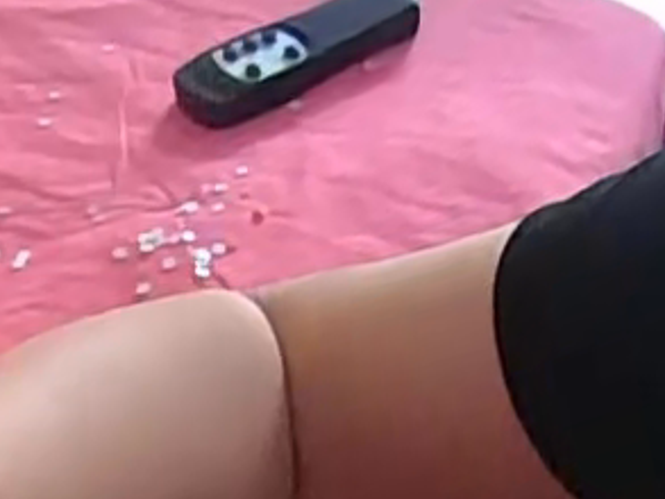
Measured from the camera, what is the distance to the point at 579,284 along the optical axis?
33.3cm

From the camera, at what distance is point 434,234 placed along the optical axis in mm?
514

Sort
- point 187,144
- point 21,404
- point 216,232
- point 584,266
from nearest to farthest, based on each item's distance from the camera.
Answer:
point 21,404 < point 584,266 < point 216,232 < point 187,144

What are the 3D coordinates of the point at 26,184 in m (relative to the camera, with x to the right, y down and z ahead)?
(-0.122, -0.026, 0.545)

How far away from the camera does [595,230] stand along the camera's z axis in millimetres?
334

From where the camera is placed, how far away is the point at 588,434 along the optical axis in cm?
33.5

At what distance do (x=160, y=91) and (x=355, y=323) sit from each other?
0.849 ft

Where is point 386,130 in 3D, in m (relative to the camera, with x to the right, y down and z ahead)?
(0.022, -0.048, 0.563)

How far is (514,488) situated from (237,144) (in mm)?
241

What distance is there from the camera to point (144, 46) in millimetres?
623

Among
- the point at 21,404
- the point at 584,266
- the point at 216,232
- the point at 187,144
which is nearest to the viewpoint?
the point at 21,404

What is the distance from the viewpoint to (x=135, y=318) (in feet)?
1.142

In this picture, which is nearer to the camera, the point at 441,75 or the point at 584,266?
the point at 584,266

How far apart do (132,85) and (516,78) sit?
0.166 metres

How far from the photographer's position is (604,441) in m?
0.336

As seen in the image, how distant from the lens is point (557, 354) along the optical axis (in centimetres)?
33.3

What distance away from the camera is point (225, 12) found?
636 mm

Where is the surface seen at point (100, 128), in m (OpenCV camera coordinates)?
(-0.097, -0.051, 0.575)

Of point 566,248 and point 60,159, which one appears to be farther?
point 60,159

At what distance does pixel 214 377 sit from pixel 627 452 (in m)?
0.102

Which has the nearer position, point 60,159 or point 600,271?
point 600,271

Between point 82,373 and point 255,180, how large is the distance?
8.92 inches
